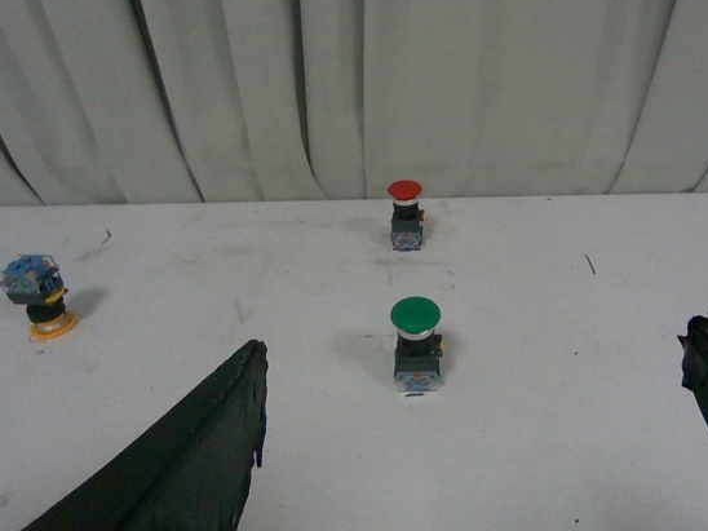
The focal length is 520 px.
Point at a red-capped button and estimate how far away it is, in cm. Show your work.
Position in the image: (403, 189)
Endpoints: (388, 190), (421, 190)
Span in pixels = 421 - 388 = 33 px
Actual span: about 3.8 cm
Depth = focal length * actual span / span in pixels = 520 * 3.8 / 33 = 59.9 cm
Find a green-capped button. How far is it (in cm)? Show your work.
Position in the image: (415, 314)
Endpoints: (394, 325), (435, 304)
Span in pixels = sqrt((435 - 394)^2 + (325 - 304)^2) = 46 px
Actual span: about 3.7 cm
Depth = focal length * actual span / span in pixels = 520 * 3.7 / 46 = 41.8 cm
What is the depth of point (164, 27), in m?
0.57
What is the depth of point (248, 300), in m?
0.54
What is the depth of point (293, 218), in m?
0.68
